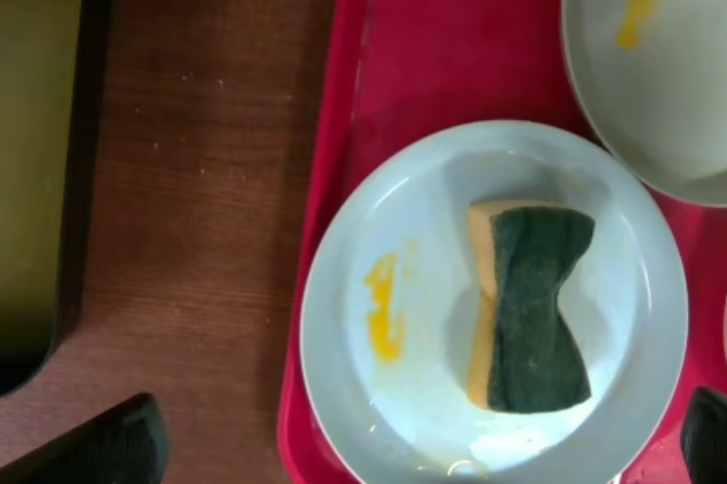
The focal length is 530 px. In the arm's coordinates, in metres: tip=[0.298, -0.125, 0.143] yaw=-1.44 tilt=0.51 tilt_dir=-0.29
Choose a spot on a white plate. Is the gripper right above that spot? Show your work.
White plate: pixel (468, 466)
Spot straight below the gripper: (351, 308)
Error right in the picture ~ 0.057 m
Error up in the picture ~ -0.078 m
Picture right, in the arm's axes = (cos(yaw), sin(yaw)) = (cos(-1.44), sin(-1.44)) = (0.130, -0.991)
Picture up, in the arm's axes = (-sin(yaw), cos(yaw)) = (0.991, 0.130)
Move = error right * picture right + error up * picture up = 0.057 * (0.130, -0.991) + (-0.078) * (0.991, 0.130) = (-0.070, -0.067) m
Target = tip + move = (0.298, -0.125) + (-0.070, -0.067) = (0.228, -0.192) m
Distance to move = sqrt((-0.070)**2 + (-0.067)**2) = 0.097 m
Lined up (within 0.02 m)? 0.097 >= 0.02, so no
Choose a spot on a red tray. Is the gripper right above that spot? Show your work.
Red tray: pixel (447, 57)
Spot straight below the gripper: (351, 308)
Error right in the picture ~ 0.043 m
Error up in the picture ~ 0.119 m
Picture right, in the arm's axes = (cos(yaw), sin(yaw)) = (cos(-1.44), sin(-1.44)) = (0.130, -0.991)
Picture up, in the arm's axes = (-sin(yaw), cos(yaw)) = (0.991, 0.130)
Move = error right * picture right + error up * picture up = 0.043 * (0.130, -0.991) + 0.119 * (0.991, 0.130) = (0.124, -0.027) m
Target = tip + move = (0.298, -0.125) + (0.124, -0.027) = (0.422, -0.152) m
Distance to move = sqrt(0.124**2 + (-0.027)**2) = 0.127 m
Lined up (within 0.02 m)? 0.127 >= 0.02, so no
